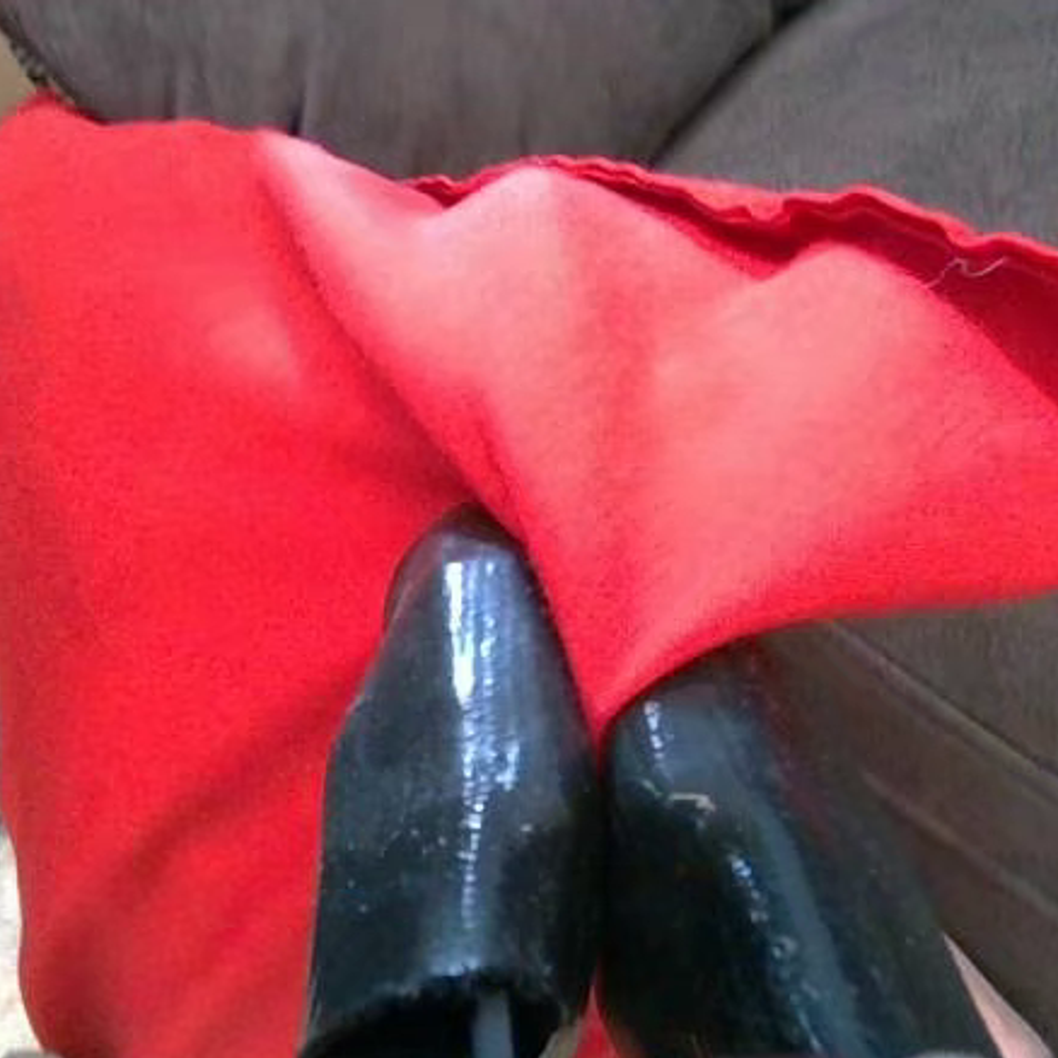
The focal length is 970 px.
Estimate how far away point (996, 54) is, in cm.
24.2
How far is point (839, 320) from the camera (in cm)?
7.6
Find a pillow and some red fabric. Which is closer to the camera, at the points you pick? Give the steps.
Pillow: at (445, 85), depth ≈ 24.5 cm
Red fabric: at (177, 368), depth ≈ 12.2 cm
Depths: 12.2 < 24.5
Closer: red fabric
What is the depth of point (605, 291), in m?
0.084
